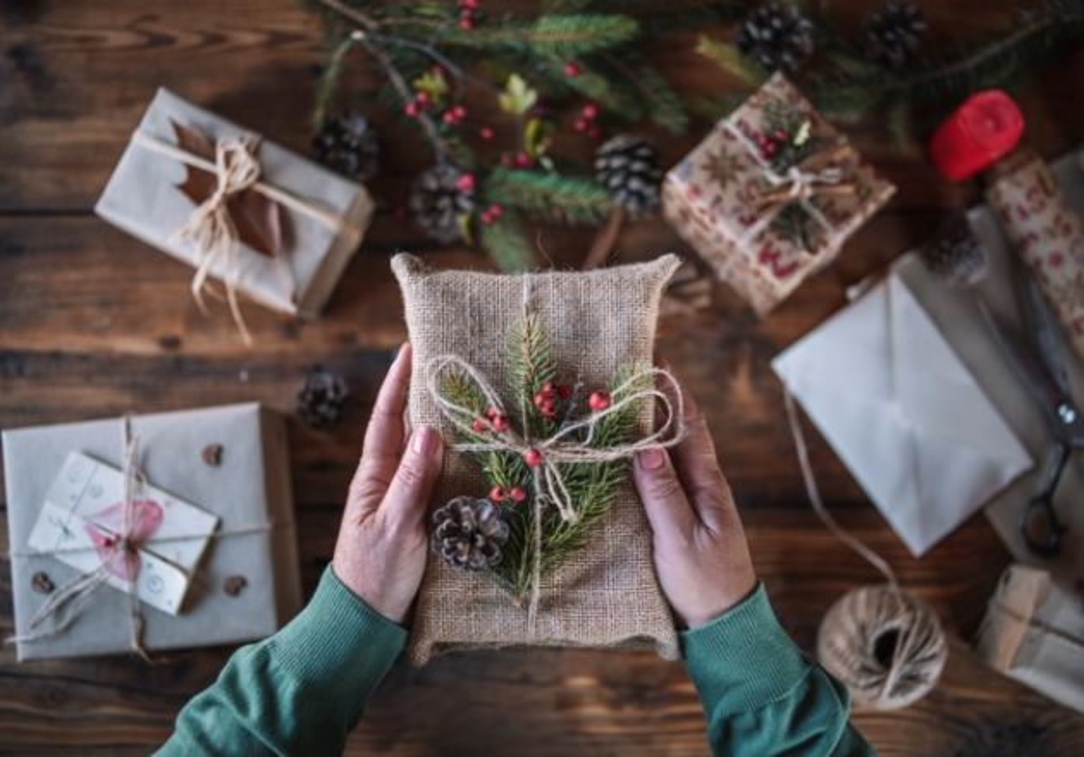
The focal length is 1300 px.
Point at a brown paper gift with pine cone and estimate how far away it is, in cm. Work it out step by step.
Position in the image: (585, 351)
Opposite edges: (527, 276), (554, 644)
Size in pixels = sqrt((554 - 527)^2 + (644 - 276)^2) = 369 px
Physical size ≈ 21.5 cm
Depth = focal length * physical size / size in pixels = 1300 * 21.5 / 369 = 75.7 cm
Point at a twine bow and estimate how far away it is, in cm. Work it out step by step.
Position in the image: (560, 439)
Opposite edges: (453, 446), (683, 436)
Size in pixels = sqrt((683 - 453)^2 + (446 - 436)^2) = 230 px
Physical size ≈ 12.9 cm
Depth = focal length * physical size / size in pixels = 1300 * 12.9 / 230 = 72.9 cm
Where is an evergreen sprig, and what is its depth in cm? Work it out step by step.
Position in the image: (517, 473)
Opposite edges: (523, 601), (537, 319)
Size in pixels = sqrt((537 - 523)^2 + (601 - 319)^2) = 282 px
Physical size ≈ 16.0 cm
Depth = focal length * physical size / size in pixels = 1300 * 16.0 / 282 = 73.8 cm
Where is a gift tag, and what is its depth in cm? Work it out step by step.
Position in the image: (102, 520)
Opposite edges: (47, 496), (197, 565)
Size in pixels = sqrt((197 - 47)^2 + (565 - 496)^2) = 165 px
Physical size ≈ 11.2 cm
Depth = focal length * physical size / size in pixels = 1300 * 11.2 / 165 = 88.2 cm
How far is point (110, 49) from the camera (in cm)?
99.0
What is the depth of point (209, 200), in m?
0.905
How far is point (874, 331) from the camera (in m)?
0.976
